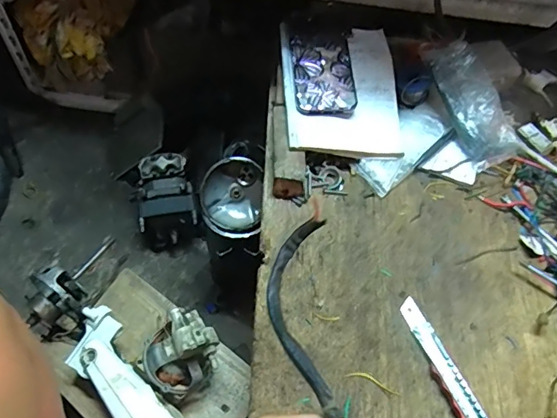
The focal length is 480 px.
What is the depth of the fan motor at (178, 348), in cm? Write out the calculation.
Edges: (198, 312), (150, 382)
Actual size ≈ 10.4 cm
Size in the image = √((198 − 150)² + (382 − 312)²) = 85 px
Distance from the camera = focal length × actual size / size in the image = 480 × 10.4 / 85 = 58.7 cm
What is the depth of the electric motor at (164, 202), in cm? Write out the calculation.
Edges: (161, 152), (161, 250)
Actual size ≈ 18.0 cm
Size in the image = 250 − 152 = 98 px
Distance from the camera = focal length × actual size / size in the image = 480 × 18.0 / 98 = 88.2 cm
